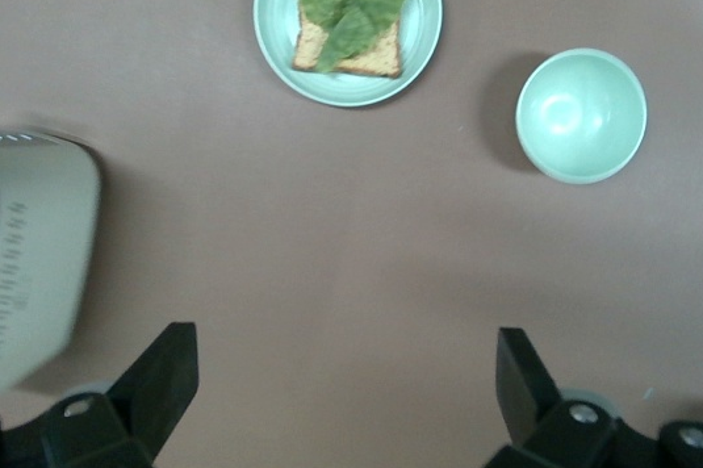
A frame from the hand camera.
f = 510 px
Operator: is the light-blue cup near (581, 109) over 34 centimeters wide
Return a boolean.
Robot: False
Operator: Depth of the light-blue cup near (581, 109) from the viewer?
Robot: Maybe 56.6 centimeters.
